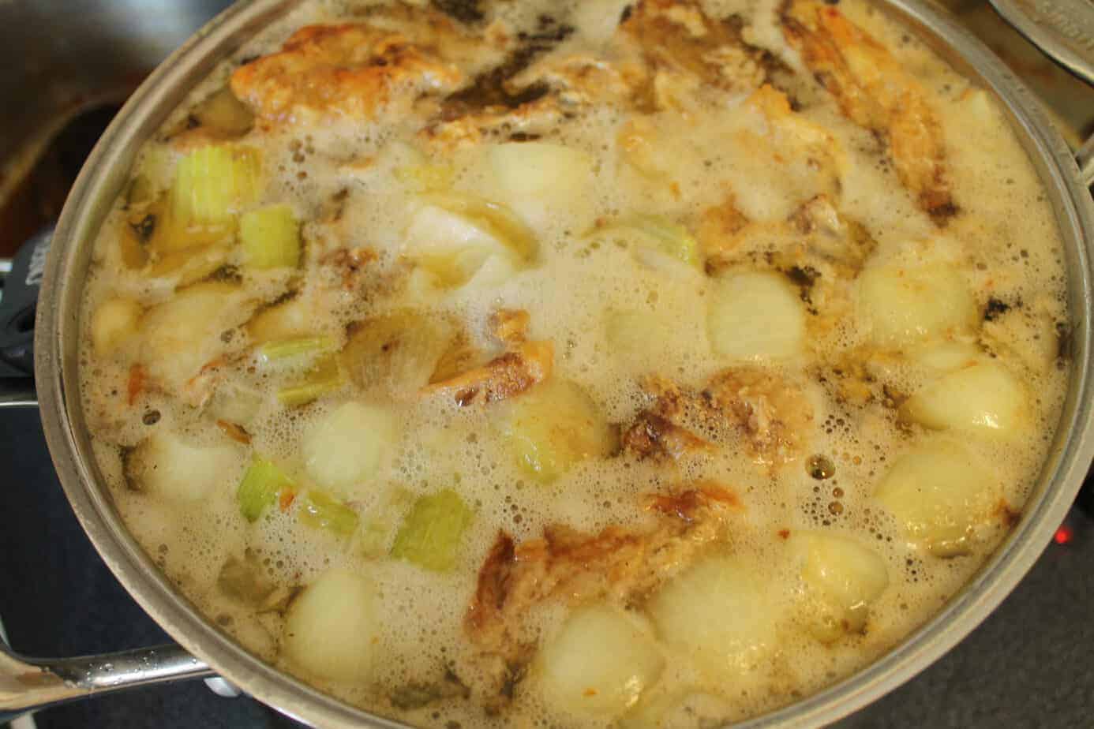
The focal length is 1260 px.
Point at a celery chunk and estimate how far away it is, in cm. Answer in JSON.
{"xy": [654, 236], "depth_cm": 37.9}
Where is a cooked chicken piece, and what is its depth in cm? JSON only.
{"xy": [589, 564], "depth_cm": 33.0}
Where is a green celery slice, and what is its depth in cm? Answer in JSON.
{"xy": [215, 184], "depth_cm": 38.7}
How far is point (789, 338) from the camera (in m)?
0.363
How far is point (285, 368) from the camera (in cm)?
36.1
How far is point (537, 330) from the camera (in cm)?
36.6
